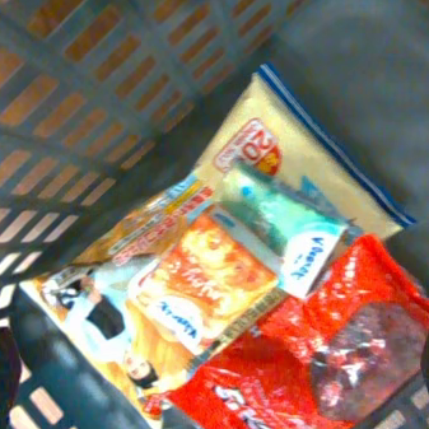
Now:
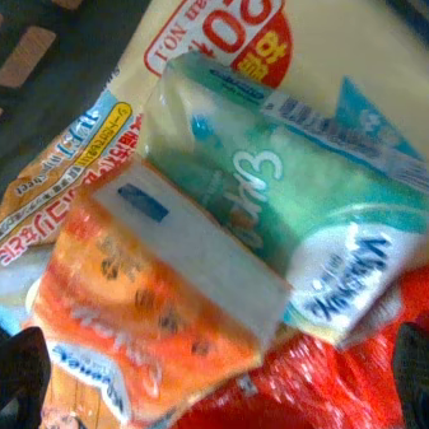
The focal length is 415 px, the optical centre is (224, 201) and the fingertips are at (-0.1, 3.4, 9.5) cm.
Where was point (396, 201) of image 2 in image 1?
[326, 222]
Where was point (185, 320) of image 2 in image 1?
[247, 265]
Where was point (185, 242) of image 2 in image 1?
[243, 236]
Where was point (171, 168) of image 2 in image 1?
[230, 209]
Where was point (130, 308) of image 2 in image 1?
[221, 262]
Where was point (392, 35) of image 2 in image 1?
[323, 157]
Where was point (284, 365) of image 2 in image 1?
[276, 317]
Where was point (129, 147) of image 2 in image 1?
[195, 202]
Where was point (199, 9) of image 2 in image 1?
[240, 141]
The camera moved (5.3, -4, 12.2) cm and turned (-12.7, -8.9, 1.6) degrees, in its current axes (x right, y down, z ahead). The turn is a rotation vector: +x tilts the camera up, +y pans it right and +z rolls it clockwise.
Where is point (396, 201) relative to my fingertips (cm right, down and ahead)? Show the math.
Same point in image 1: (326, 222)
Lens distortion: small
Without the rotation = (326, 222) rotated by (12.7, 8.9, -1.6) degrees = (399, 124)
Shift in y = 124 - 201 = -77 px
Pixels from centre = 124 - 201 = -77 px
Depth = (focal length * move down - pixels from centre * move ahead) / shift = (415 * (-4) - (-77) * 12.2) / (-77) = (-1660 - (-939.4)) / (-77) = -720.6 / (-77) = 9.4 cm
Right of the camera = (x - centre x) * depth / focal length = (396 - 224) * 9.4 / 415 = 3.9 cm
Down from the camera = (y - centre y) * depth / focal length = (201 - 201) * 9.4 / 415 = 0.0 cm
Offset = (right, down, depth) - fingertips = (3.9, 0.0, 9.4) - (-0.1, 3.4, 9.5) = (4.0, -3.4, -0.1) cm
Between the fingers? no
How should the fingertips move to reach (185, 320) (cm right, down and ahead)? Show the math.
Same point in image 1: (247, 265)
Lens distortion: small
Without the rotation = (247, 265) rotated by (12.7, 8.9, -1.6) degrees = (313, 171)
Shift in y = 171 - 320 = -149 px
Pixels from centre = 171 - 201 = -30 px
Depth = (focal length * move down - pixels from centre * move ahead) / shift = (415 * (-4) - (-30) * 12.2) / (-149) = (-1660 - (-366)) / (-149) = -1294 / (-149) = 8.7 cm
Right of the camera = (x - centre x) * depth / focal length = (185 - 224) * 8.7 / 415 = -0.8 cm
Down from the camera = (y - centre y) * depth / focal length = (320 - 201) * 8.7 / 415 = 2.5 cm
Offset = (right, down, depth) - fingertips = (-0.8, 2.5, 8.7) - (-0.1, 3.4, 9.5) = (-0.7, -0.9, -0.8) cm
Between the fingers? maybe
